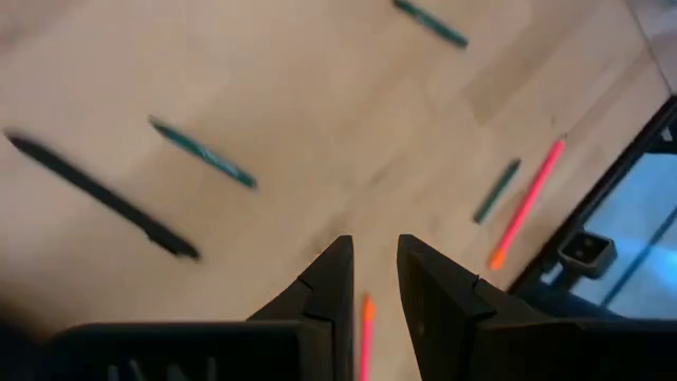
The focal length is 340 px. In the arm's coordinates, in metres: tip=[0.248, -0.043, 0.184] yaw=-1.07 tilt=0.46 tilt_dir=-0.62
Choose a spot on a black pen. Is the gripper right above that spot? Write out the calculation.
Black pen: pixel (161, 234)
Where the gripper would land: (259, 184)
Error right in the picture ≈ -0.077 m
Error up in the picture ≈ -0.034 m
Picture right, in the arm's axes = (cos(yaw), sin(yaw)) = (cos(-1.07), sin(-1.07)) = (0.480, -0.877)
Picture up, in the arm's axes = (-sin(yaw), cos(yaw)) = (0.877, 0.480)
Move = error right * picture right + error up * picture up = -0.077 * (0.480, -0.877) + (-0.034) * (0.877, 0.480) = (-0.067, 0.051) m
Goal = tip + move = (0.248, -0.043) + (-0.067, 0.051) = (0.181, 0.008) m
Distance to move = sqrt((-0.067)^2 + 0.051^2) = 0.084 m
Lined up (within 0.02 m)? 0.084 >= 0.02, so no
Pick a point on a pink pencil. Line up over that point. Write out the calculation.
Pink pencil: pixel (497, 259)
Where the gripper would land: (259, 184)
Error right in the picture ≈ 0.270 m
Error up in the picture ≈ -0.102 m
Picture right, in the arm's axes = (cos(yaw), sin(yaw)) = (cos(-1.07), sin(-1.07)) = (0.480, -0.877)
Picture up, in the arm's axes = (-sin(yaw), cos(yaw)) = (0.877, 0.480)
Move = error right * picture right + error up * picture up = 0.270 * (0.480, -0.877) + (-0.102) * (0.877, 0.480) = (0.040, -0.286) m
Goal = tip + move = (0.248, -0.043) + (0.040, -0.286) = (0.288, -0.329) m
Distance to move = sqrt(0.040^2 + (-0.286)^2) = 0.289 m
Lined up before the move (within 0.02 m)? 0.289 >= 0.02, so no
